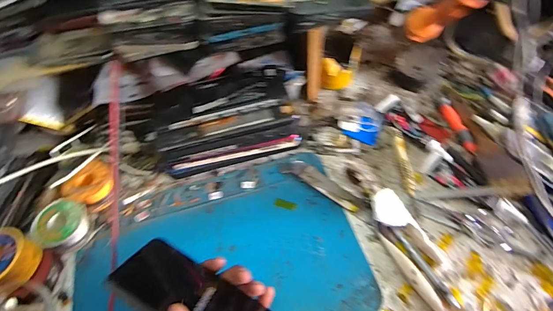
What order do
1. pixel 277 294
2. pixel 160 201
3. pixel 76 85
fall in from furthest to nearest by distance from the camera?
pixel 76 85
pixel 160 201
pixel 277 294

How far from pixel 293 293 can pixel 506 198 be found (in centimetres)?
25.3

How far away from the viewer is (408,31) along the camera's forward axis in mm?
376

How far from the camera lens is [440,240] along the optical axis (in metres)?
0.353

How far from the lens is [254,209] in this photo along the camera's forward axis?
15.13 inches

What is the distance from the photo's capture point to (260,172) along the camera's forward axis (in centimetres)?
41.2

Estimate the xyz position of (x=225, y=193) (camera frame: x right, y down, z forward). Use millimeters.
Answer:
(-62, 45, 399)

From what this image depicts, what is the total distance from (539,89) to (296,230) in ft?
1.180

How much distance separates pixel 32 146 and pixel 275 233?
30.7cm

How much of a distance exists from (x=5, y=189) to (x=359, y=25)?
0.545 m

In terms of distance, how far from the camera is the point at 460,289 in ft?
1.057

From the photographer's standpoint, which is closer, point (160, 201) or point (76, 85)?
point (160, 201)

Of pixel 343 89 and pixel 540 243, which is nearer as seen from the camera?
pixel 540 243

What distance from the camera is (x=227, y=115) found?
0.371 m

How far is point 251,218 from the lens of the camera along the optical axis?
377 mm

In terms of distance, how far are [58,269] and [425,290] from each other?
37.8 cm

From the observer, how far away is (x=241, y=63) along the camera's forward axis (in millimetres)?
434

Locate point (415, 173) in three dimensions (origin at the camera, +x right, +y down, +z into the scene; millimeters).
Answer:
(168, 22, 401)

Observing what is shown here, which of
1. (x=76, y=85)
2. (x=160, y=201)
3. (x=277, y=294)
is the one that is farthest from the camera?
(x=76, y=85)

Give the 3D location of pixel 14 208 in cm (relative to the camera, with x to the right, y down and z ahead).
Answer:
(-30.1, 6.1, 38.2)

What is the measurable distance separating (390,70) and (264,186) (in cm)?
26.3

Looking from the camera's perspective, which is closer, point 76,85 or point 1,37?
point 1,37

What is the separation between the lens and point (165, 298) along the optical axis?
1.386 feet
